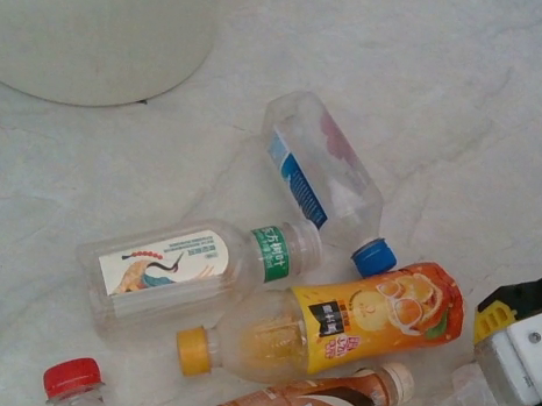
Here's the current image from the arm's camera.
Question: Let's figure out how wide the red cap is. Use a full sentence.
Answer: In reality, the red cap is 1.7 centimetres wide.

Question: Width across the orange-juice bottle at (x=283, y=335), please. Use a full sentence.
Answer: The physical width of the orange-juice bottle at (x=283, y=335) comes out to 5.5 centimetres.

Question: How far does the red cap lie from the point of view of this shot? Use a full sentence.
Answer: The red cap is at a depth of 26.2 centimetres.

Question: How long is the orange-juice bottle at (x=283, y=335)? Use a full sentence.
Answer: Physically, the orange-juice bottle at (x=283, y=335) is about 19.9 centimetres in length.

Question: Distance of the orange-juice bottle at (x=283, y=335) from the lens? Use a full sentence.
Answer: The camera's distance to the orange-juice bottle at (x=283, y=335) comes out to 30.0 centimetres.

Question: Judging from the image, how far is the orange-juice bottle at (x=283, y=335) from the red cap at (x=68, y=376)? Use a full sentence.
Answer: The actual distance between the orange-juice bottle at (x=283, y=335) and the red cap at (x=68, y=376) is close to 12.9 centimetres.

